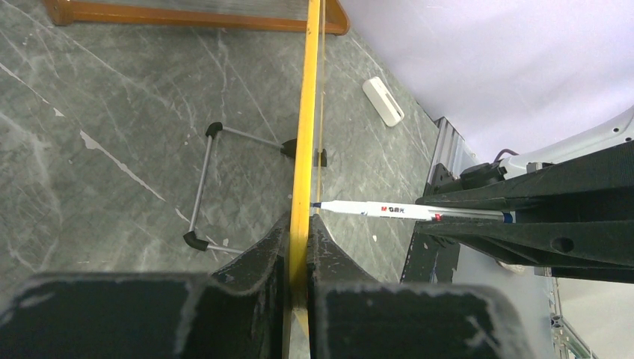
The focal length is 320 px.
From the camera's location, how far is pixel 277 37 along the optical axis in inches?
21.33

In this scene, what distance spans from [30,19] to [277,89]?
11.22 inches

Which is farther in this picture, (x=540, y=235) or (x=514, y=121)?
(x=514, y=121)

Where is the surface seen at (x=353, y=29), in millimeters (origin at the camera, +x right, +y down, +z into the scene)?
(83, -341, 719)

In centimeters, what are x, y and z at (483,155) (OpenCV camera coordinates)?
(45.6, -7.0, 87.5)

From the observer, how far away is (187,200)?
0.344m

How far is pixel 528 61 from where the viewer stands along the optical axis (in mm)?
686

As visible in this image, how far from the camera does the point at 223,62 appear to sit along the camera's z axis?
0.448 meters

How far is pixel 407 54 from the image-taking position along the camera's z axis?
782 mm

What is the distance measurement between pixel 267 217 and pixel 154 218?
12.8cm

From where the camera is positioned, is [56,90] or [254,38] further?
[254,38]

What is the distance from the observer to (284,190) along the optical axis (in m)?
0.430

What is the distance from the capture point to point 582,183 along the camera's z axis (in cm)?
16.6

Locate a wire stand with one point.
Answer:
[199,196]

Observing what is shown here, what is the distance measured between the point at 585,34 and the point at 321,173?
1.956 ft

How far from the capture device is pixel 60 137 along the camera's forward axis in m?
0.292

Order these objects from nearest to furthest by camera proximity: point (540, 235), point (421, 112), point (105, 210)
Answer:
point (540, 235) < point (105, 210) < point (421, 112)

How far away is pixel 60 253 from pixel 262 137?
0.253m
